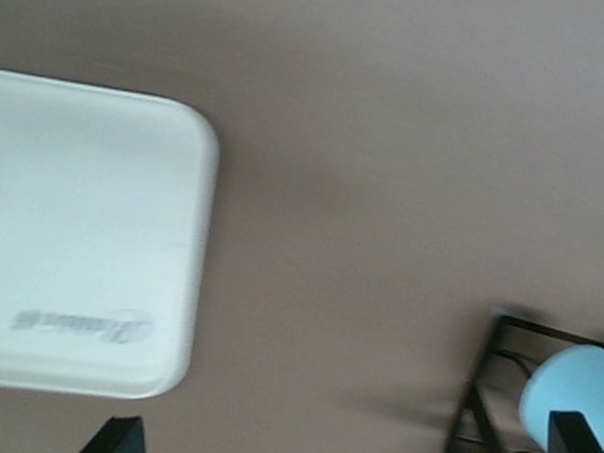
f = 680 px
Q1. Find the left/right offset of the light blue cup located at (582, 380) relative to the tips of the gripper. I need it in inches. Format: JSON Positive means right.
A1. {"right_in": 4.9}

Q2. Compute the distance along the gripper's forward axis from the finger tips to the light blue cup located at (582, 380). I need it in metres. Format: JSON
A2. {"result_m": 0.243}

